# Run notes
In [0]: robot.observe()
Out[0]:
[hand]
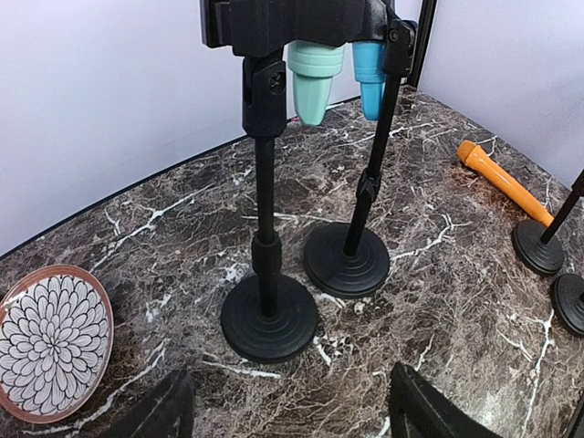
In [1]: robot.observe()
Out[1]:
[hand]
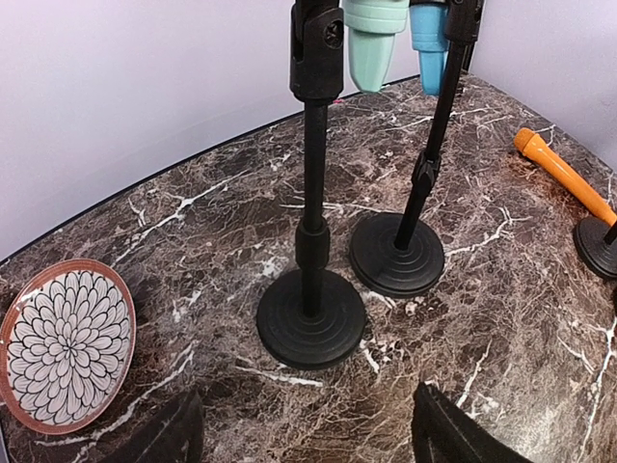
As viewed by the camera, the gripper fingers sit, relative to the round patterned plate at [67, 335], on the right.
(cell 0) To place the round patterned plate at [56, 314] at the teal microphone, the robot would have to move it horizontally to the right in the image.
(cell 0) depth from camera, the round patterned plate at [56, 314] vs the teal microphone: farther
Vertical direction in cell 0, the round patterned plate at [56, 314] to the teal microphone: up.
